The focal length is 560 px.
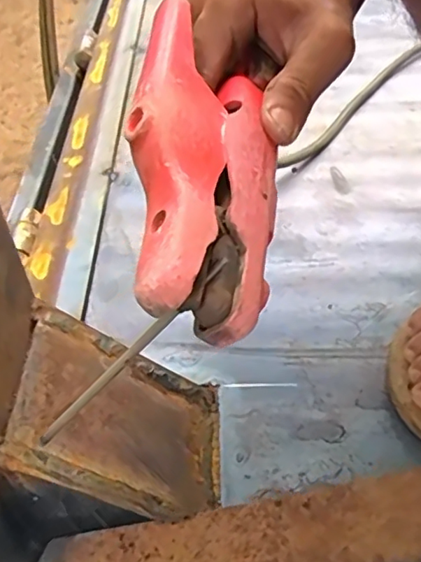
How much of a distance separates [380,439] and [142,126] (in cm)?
24.7

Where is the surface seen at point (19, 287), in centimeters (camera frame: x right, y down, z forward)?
(-10.4, 0.4, 30.8)

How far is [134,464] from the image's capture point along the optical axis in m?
0.308

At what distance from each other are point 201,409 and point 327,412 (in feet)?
0.281

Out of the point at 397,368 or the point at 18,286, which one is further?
the point at 397,368

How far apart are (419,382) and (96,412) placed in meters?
0.206

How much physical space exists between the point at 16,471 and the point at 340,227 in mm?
360

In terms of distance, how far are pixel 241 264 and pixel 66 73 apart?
81.1 centimetres

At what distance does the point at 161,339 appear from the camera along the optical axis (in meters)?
0.420

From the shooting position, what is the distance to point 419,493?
18.0 cm

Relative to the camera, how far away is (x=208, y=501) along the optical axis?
32.8cm

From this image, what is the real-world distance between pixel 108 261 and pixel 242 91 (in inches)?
9.81

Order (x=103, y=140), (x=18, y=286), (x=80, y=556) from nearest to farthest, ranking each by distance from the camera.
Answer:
(x=80, y=556) < (x=18, y=286) < (x=103, y=140)

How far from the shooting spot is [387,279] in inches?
18.38

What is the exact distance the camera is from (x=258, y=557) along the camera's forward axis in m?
0.208

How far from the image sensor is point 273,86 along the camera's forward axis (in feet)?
0.897

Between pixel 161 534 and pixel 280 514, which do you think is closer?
pixel 280 514

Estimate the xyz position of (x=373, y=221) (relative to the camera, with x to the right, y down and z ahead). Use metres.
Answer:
(0.149, -0.054, 0.521)

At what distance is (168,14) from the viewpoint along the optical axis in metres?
0.267

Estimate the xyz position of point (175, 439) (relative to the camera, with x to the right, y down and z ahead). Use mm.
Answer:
(-22, 99, 342)

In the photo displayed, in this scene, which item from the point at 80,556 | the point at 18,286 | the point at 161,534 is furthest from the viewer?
the point at 18,286

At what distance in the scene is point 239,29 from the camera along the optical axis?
0.279m

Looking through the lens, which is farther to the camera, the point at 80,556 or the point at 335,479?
the point at 335,479
